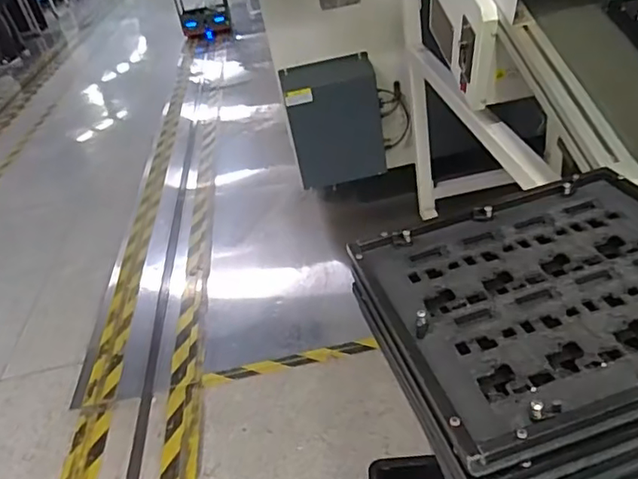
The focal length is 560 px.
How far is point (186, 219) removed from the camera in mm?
2226

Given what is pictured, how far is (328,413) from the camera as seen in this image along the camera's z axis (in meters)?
1.348

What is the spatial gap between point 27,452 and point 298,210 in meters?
1.142

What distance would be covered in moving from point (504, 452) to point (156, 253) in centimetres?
186.8

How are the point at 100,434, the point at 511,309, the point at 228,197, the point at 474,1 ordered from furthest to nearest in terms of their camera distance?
1. the point at 228,197
2. the point at 100,434
3. the point at 474,1
4. the point at 511,309

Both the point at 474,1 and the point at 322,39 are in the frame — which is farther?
the point at 322,39

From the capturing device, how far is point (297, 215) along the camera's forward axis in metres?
2.070

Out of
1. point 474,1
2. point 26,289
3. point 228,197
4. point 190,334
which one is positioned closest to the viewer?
point 474,1

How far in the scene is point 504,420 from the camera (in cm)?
37.9

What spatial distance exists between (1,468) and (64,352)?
0.372 metres

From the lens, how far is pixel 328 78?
5.923 ft

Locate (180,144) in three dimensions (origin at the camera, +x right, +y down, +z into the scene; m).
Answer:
(-0.692, -0.474, 2.830)

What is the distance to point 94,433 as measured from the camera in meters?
1.445

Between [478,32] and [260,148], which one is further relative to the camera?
[260,148]

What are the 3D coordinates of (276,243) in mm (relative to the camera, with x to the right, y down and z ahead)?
(-148, 13, 1983)

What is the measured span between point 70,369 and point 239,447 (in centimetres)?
63.1

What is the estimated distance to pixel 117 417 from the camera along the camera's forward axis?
58.12 inches

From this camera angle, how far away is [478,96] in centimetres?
96.7

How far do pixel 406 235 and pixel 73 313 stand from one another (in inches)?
62.58

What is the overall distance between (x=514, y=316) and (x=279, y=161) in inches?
84.94

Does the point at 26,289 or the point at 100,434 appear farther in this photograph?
the point at 26,289

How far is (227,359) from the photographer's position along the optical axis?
1.579 metres

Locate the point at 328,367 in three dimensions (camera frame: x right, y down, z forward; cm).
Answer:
(2.3, 33.0, 144.6)
